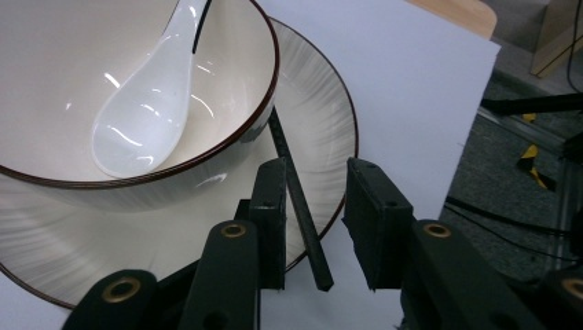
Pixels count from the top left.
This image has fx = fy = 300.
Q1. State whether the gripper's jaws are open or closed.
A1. The gripper's jaws are open.

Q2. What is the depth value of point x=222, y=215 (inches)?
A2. 6

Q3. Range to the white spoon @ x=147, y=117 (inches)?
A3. 5

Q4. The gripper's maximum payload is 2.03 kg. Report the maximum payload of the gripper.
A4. 2.03 kg

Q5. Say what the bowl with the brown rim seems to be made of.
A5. Glazed ceramic

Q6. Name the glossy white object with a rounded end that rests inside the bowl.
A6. A spoon

